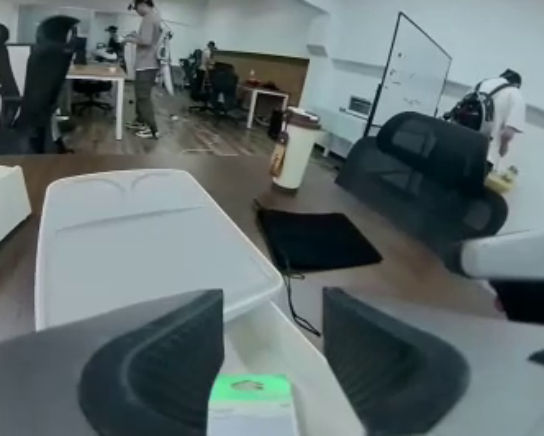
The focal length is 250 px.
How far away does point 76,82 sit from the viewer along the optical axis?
8.016 ft

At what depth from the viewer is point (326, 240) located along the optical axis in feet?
1.498

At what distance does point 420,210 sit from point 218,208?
53.9cm

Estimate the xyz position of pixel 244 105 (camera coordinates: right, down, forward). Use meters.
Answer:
(-0.460, -1.862, 3.809)

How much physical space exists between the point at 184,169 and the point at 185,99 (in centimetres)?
422.5

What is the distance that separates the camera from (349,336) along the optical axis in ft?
0.335

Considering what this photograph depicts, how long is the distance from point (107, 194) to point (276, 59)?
425.8 cm

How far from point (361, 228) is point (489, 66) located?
259.6cm

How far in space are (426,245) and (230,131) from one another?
3213 millimetres

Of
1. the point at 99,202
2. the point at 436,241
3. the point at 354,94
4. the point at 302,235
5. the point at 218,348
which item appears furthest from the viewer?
the point at 354,94

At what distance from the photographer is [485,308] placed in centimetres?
36.7

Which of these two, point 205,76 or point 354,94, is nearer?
point 354,94

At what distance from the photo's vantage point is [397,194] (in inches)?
25.79

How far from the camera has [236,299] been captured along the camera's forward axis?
0.722 feet

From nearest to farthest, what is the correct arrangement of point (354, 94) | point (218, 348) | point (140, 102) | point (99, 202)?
point (218, 348) < point (99, 202) < point (140, 102) < point (354, 94)

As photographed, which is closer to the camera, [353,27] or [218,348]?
[218,348]

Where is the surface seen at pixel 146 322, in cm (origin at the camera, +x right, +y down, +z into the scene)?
(-4.3, 3.8, 8.1)

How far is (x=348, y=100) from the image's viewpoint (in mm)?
2953

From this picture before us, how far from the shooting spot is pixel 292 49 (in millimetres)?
3267

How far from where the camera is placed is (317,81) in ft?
10.631

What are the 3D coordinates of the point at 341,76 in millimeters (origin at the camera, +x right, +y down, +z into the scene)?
(971, -1910, 2933)

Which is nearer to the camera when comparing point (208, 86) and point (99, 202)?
point (99, 202)

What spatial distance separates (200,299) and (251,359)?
0.529ft
